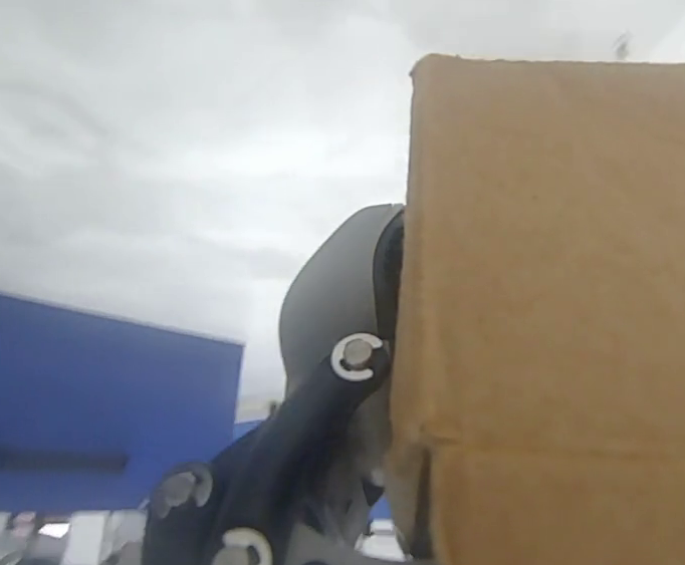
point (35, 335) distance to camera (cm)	51
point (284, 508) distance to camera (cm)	7
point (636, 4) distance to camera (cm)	15
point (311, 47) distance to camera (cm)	19
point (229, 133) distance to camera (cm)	24
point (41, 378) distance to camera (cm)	52
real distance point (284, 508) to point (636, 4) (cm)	19
